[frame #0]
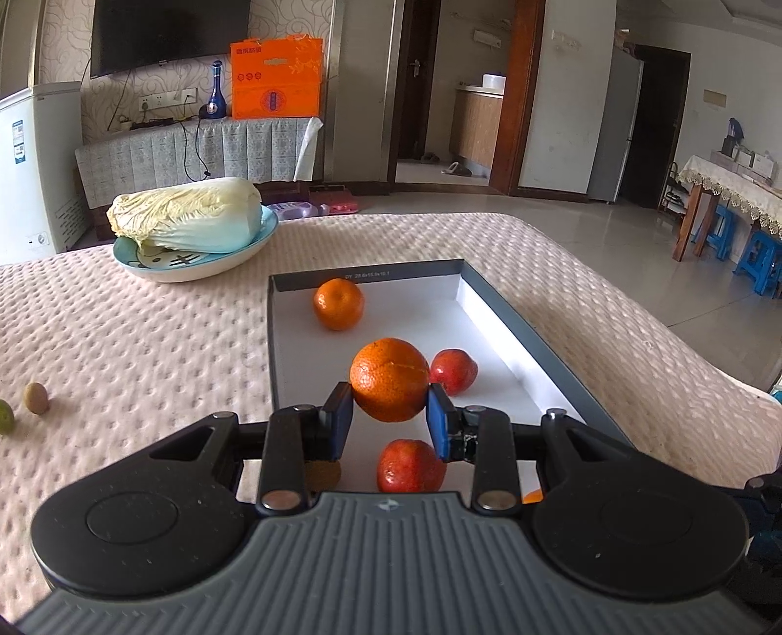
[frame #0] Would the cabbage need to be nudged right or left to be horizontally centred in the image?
Right
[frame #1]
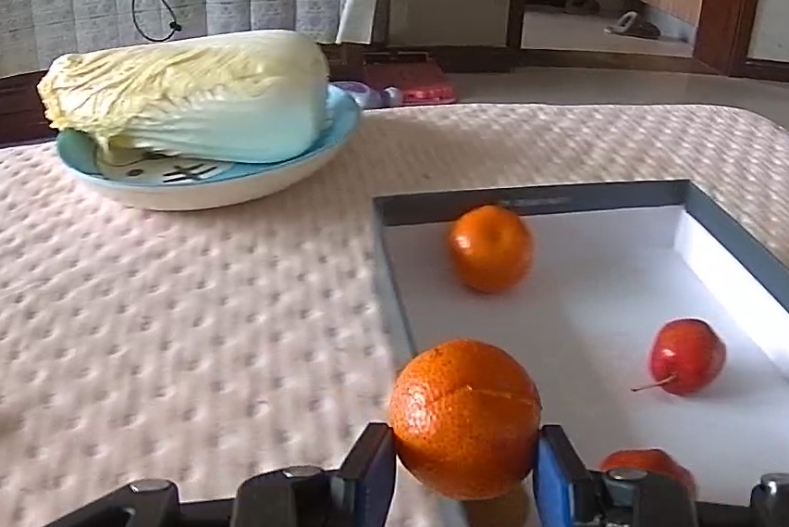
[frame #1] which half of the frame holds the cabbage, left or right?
Left
